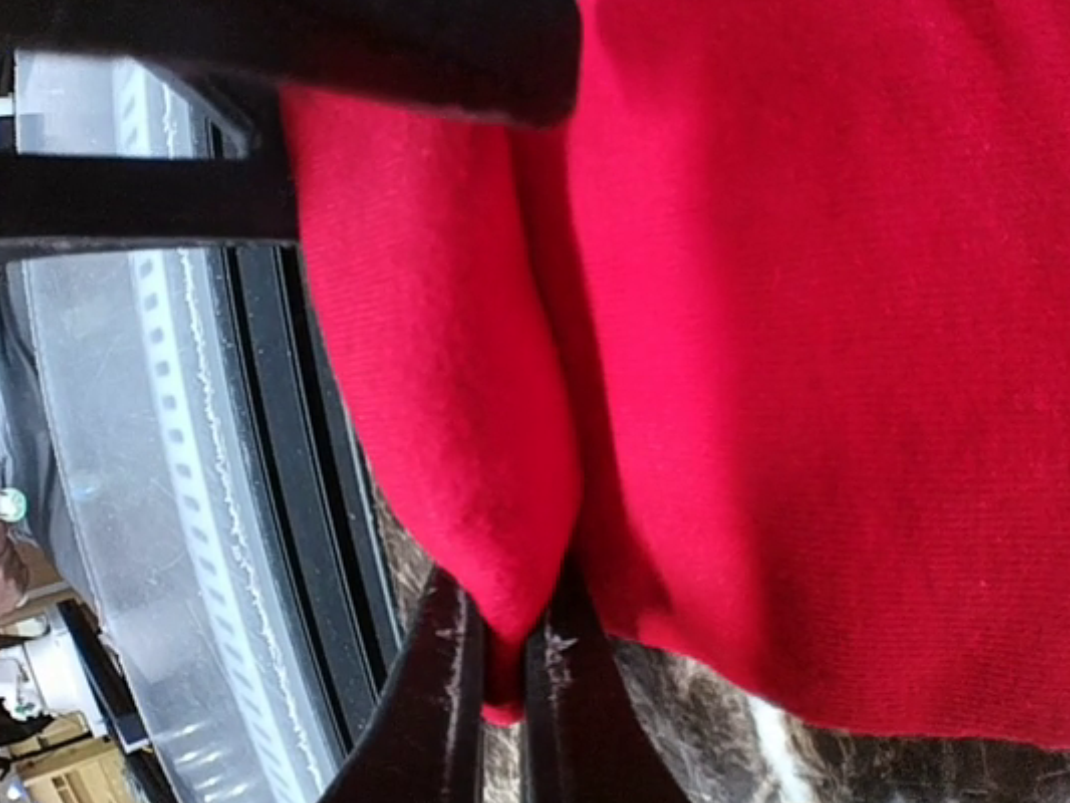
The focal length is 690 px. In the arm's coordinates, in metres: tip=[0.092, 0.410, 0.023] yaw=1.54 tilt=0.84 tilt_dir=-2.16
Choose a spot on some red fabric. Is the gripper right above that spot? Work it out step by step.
Red fabric: at (826, 272)
Going straight down, the gripper lands at: (530, 578)
Error right in the image ~ 0.032 m
Error up in the image ~ 0.040 m
Image right, in the arm's axes = (cos(yaw), sin(yaw)) = (cos(1.54), sin(1.54)) = (0.031, 1.000)
Image up, in the arm's axes = (-sin(yaw), cos(yaw)) = (-1.000, 0.031)
Move = error right * image right + error up * image up = 0.032 * (0.031, 1.000) + 0.040 * (-1.000, 0.031) = (-0.039, 0.033) m
Goal = tip + move = (0.092, 0.410) + (-0.039, 0.033) = (0.053, 0.443) m
Distance to move = sqrt((-0.039)**2 + 0.033**2) = 0.051 m
Lined up (within 0.02 m)? 0.051 >= 0.02, so no
